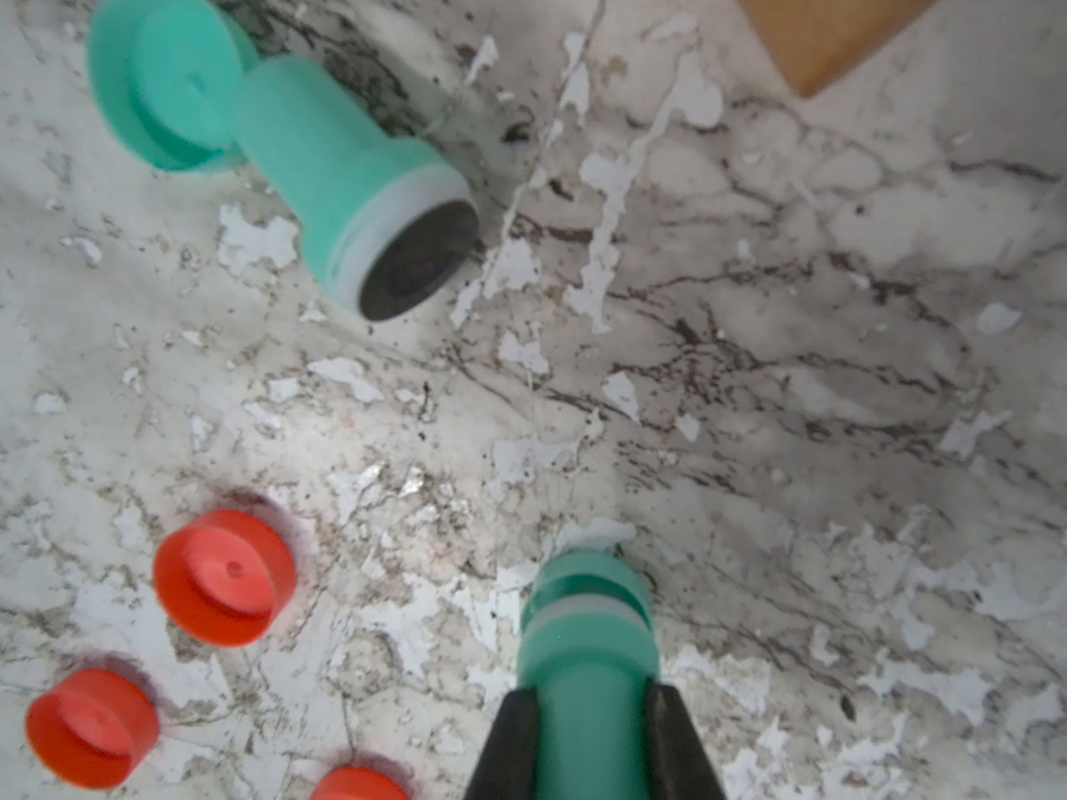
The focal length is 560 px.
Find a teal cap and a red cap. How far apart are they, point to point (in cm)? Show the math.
Teal cap: pixel (585, 661), depth ≈ 9.1 cm
Red cap: pixel (225, 563), depth ≈ 12.1 cm
Difference in the image plane ≈ 7.8 cm
Depth difference = 12.1 - 9.1 = 3.0 cm
Distance = sqrt(difference in the image plane^2 + depth difference^2) = sqrt(7.8^2 + 3.0^2) = 8.4 cm
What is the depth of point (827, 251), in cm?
9.6
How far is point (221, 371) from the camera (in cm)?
11.1
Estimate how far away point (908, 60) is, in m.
0.088
